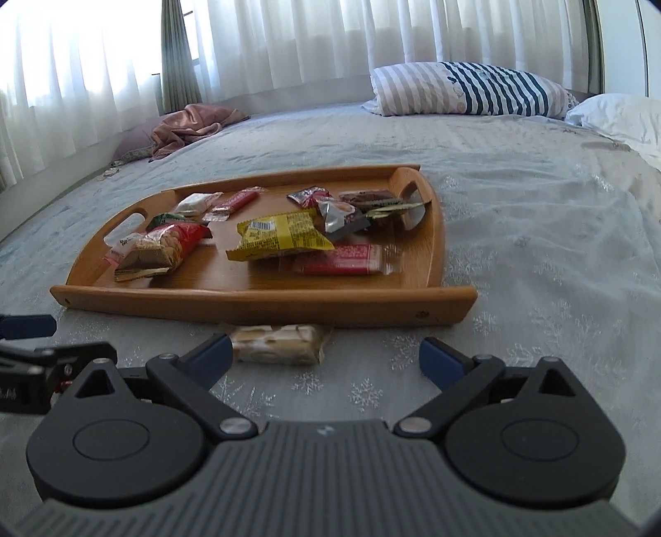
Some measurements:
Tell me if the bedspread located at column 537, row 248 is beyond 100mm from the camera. Yes.
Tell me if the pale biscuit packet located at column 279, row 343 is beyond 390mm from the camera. No.
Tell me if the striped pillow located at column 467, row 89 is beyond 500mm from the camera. Yes.
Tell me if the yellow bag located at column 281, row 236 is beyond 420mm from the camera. No.
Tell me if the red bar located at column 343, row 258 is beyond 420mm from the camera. No.
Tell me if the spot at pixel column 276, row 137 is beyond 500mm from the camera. Yes.
